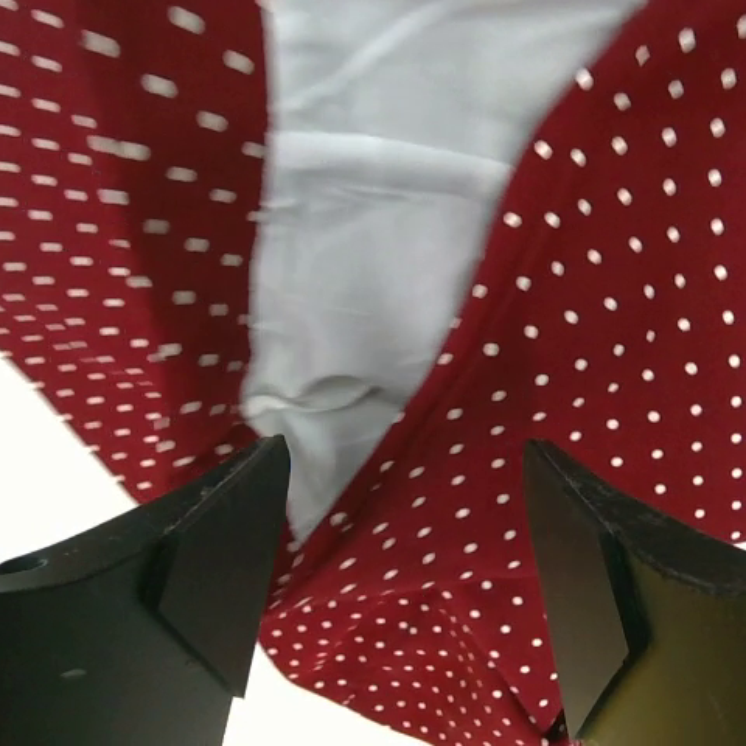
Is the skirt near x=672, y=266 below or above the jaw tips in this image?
In the image, the skirt near x=672, y=266 is above the jaw tips.

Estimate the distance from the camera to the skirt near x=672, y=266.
It's roughly 17.2 cm from the lens.

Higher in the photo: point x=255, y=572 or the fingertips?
In the photo, the fingertips appear higher than point x=255, y=572.

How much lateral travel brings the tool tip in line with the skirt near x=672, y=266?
Best guess: 7.6 cm right.

